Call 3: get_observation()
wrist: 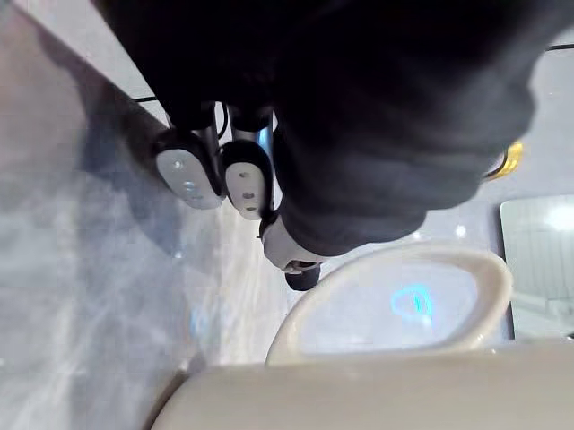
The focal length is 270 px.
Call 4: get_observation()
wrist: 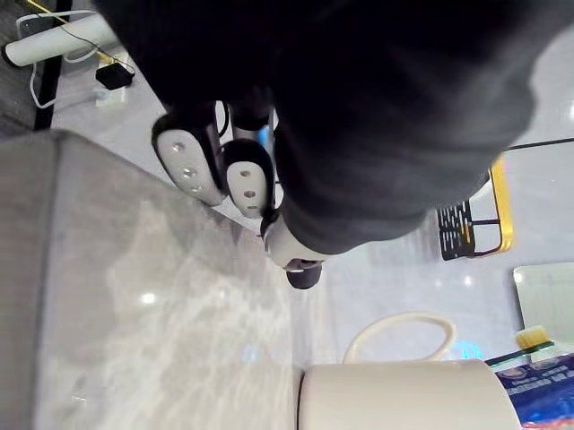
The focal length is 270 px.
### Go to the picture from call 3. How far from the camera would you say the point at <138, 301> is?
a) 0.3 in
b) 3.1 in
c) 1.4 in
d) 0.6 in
b

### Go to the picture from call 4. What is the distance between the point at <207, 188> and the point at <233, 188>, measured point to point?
0.5 in

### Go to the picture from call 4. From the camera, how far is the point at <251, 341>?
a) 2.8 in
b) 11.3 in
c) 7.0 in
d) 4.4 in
d

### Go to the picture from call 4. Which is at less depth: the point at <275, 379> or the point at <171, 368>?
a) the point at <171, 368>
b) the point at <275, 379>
a

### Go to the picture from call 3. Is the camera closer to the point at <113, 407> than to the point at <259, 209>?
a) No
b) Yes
b

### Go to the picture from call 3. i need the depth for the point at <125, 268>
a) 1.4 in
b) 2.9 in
b

